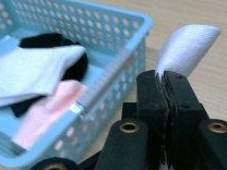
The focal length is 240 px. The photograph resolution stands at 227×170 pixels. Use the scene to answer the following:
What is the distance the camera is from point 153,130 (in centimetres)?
7.9

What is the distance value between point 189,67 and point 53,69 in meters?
0.215

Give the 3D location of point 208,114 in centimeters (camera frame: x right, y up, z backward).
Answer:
(11.2, -3.4, -26.9)

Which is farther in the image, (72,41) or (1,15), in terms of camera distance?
(1,15)

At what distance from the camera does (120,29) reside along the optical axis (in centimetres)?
31.2

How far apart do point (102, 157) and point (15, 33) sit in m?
0.434

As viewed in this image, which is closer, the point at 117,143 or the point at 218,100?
the point at 117,143

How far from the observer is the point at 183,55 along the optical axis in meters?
0.121

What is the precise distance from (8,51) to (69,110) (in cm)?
26.6

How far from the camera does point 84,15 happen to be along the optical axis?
33.4 centimetres

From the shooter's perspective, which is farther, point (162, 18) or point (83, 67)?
point (162, 18)

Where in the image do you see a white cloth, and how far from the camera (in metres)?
(188, 45), 0.120 metres

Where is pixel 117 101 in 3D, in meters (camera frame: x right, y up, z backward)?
(0.005, -0.020, -0.283)

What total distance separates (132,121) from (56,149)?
0.489ft

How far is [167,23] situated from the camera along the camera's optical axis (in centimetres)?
40.9

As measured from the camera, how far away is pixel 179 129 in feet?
0.246

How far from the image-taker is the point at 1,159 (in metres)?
0.177

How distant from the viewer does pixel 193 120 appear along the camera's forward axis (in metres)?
0.074
